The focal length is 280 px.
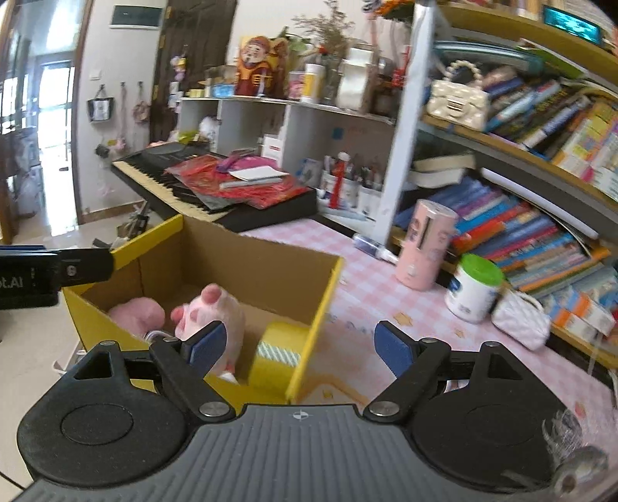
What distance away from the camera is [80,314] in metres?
0.212

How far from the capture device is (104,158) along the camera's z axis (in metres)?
1.905

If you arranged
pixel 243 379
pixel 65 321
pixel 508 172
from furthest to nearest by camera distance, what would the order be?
pixel 65 321
pixel 508 172
pixel 243 379

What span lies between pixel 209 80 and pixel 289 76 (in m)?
0.523

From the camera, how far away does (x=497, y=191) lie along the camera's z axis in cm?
51.0

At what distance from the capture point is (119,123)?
6.293 ft

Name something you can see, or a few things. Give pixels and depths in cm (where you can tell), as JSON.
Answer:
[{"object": "smooth yellow tape roll", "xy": [278, 355], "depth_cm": 24.6}, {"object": "pink checked tablecloth", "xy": [370, 285], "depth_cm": 52.4}, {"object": "open cardboard box", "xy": [247, 266], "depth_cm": 38.9}, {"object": "soft pink plush toy", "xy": [212, 312]}]

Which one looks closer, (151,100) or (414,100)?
(414,100)

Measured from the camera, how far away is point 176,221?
0.375 m

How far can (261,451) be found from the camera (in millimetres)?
44

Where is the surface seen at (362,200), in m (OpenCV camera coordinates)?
(0.193, -0.168, 0.850)

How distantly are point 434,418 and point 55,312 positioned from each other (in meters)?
1.782

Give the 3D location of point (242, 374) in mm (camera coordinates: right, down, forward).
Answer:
(-65, 136, 308)

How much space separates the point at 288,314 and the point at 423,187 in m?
0.438

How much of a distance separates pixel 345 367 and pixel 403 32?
87.9cm

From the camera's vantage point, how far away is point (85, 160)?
182.8 cm

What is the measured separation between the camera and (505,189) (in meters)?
0.497

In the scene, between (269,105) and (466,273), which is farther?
(269,105)
